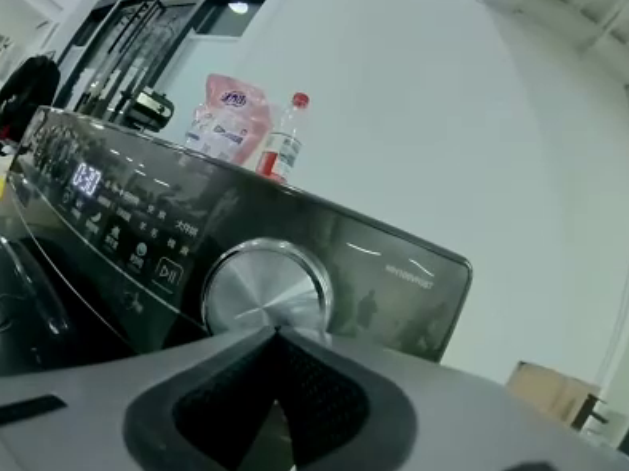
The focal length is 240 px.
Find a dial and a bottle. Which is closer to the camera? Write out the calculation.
Dial: pixel (269, 281), depth ≈ 12.3 cm
Bottle: pixel (283, 147), depth ≈ 41.2 cm
Compare the depths: 12.3 < 41.2
Closer to the camera: dial
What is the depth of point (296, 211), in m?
0.134
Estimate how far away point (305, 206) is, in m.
0.134
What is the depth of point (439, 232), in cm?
77.3
